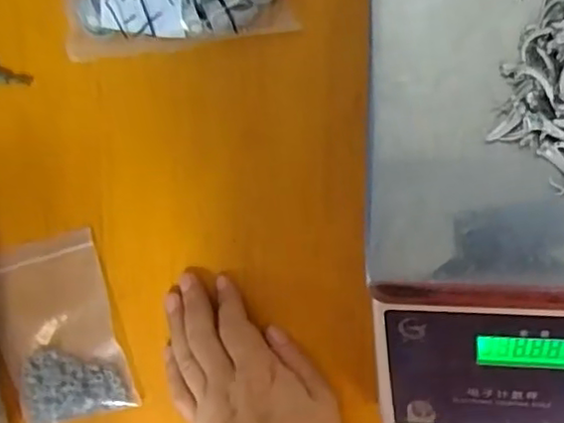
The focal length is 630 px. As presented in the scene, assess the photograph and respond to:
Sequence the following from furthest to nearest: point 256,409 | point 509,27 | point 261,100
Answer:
point 261,100 > point 256,409 > point 509,27

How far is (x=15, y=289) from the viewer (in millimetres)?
449

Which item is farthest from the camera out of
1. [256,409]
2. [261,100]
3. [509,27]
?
[261,100]

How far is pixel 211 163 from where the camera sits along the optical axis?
42.6 centimetres

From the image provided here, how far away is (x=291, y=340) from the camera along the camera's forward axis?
39.7 centimetres

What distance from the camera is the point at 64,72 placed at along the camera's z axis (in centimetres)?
44.7

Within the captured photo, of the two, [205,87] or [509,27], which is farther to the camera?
[205,87]

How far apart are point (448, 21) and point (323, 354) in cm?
21.8

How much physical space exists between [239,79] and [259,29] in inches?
1.33

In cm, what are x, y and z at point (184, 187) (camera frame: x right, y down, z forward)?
(-6.2, -1.4, 43.1)

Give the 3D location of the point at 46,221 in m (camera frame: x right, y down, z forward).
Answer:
(-0.151, 0.009, 0.446)

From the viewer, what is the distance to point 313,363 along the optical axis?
394 mm

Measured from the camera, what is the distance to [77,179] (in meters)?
0.442

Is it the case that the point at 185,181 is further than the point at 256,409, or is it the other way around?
the point at 185,181

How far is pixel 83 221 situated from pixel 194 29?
0.144m

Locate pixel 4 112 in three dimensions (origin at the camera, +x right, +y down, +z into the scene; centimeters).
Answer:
(-17.3, -6.0, 44.8)

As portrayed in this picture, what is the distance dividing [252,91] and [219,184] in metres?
0.062

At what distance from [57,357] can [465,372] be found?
269mm

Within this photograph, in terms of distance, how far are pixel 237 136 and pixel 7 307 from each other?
19.3cm

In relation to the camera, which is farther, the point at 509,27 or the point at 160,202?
the point at 160,202

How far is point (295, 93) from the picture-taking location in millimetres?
405

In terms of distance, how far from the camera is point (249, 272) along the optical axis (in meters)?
0.417

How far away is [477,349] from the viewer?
1.008ft
